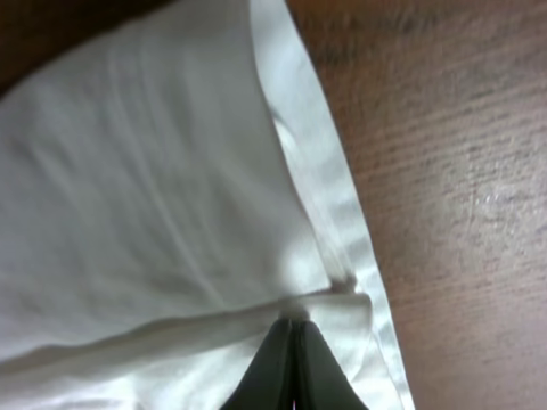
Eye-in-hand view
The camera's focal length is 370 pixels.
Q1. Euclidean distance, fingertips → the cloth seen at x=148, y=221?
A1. Around 47 millimetres, I'd say.

